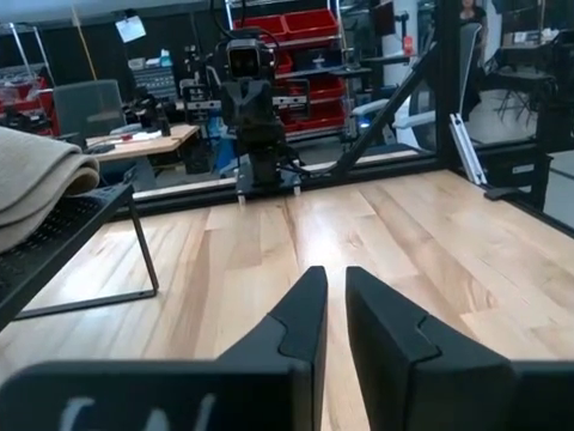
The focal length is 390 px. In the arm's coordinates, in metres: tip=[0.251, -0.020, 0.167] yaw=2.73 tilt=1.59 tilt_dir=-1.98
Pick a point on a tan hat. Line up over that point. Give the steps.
Tan hat: pixel (6, 167)
Spot straight below the gripper: below the image
Error right in the image ≈ -0.238 m
Error up in the image ≈ 0.194 m
Image right, in the arm's axes = (cos(yaw), sin(yaw)) = (cos(2.73), sin(2.73)) = (-0.916, 0.400)
Image up, in the arm's axes = (-sin(yaw), cos(yaw)) = (-0.400, -0.916)
Move = error right × image right + error up × image up = -0.238 × (-0.916, 0.400) + 0.194 × (-0.400, -0.916) = (0.140, -0.273) m
Goal = tip + move = (0.251, -0.020) + (0.140, -0.273) = (0.391, -0.293) m
Distance to move = √(0.140² + (-0.273)²) = 0.307 m
Already lined up (within 0.02 m)? 0.307 ≥ 0.02, so no
